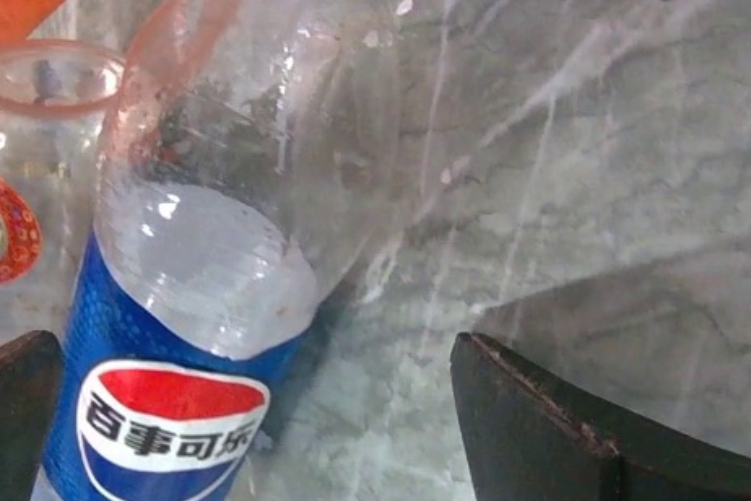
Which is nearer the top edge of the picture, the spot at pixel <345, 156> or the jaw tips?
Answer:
the spot at pixel <345, 156>
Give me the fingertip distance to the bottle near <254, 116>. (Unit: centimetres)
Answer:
about 4.8 cm
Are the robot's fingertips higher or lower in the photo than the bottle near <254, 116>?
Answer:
lower
